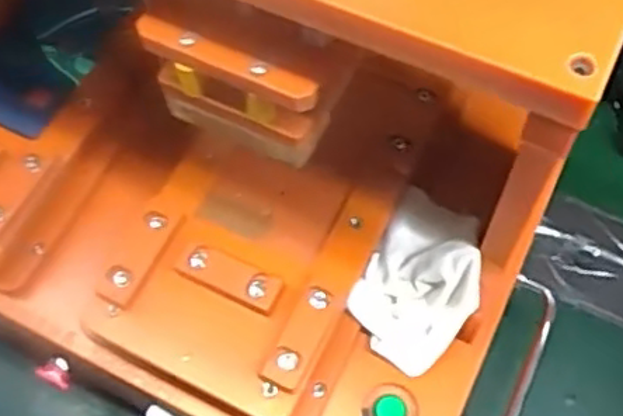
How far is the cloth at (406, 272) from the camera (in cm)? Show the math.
Opposite edges: (471, 218), (390, 364)
Physical size ≈ 8.8 cm
Size in pixels = √((471 - 390)² + (364 - 218)²) = 167 px
Focal length ≈ 790 px
Distance from the camera = focal length × physical size / size in pixels = 790 × 8.8 / 167 = 41.6 cm
